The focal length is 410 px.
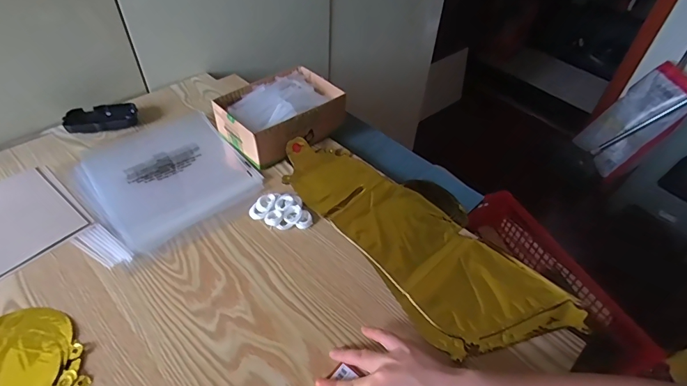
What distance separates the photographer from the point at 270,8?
946mm

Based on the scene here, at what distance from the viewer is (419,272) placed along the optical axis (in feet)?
1.694

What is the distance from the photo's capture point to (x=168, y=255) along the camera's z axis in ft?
1.724

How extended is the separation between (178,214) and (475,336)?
16.66 inches

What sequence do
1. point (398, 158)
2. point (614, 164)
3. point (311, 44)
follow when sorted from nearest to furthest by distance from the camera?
point (398, 158) → point (311, 44) → point (614, 164)

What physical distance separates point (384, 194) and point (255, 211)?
0.194 metres

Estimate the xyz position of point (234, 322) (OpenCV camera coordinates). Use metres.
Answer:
(-0.125, 0.148, 0.465)

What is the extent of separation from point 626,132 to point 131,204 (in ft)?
6.814

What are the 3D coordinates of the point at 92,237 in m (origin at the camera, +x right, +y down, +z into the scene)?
(-0.333, 0.059, 0.538)

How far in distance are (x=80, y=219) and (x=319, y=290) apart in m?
0.350

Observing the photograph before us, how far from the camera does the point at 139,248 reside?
53.1cm

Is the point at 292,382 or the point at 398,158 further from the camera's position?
the point at 398,158

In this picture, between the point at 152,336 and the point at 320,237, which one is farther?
the point at 320,237

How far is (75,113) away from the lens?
2.261ft

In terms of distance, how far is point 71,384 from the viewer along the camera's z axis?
40.8cm

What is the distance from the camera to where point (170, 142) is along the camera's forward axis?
2.197 ft

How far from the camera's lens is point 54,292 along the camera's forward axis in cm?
48.2

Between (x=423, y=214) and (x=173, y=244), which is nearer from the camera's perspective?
(x=173, y=244)

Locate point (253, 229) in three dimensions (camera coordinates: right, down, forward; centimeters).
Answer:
(-12.4, 5.0, 56.0)

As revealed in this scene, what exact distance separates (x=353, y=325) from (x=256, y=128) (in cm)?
34.1

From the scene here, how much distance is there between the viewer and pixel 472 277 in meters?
0.510

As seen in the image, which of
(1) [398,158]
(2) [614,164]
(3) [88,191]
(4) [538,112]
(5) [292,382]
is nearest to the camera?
(5) [292,382]

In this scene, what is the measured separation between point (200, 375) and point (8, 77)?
584mm
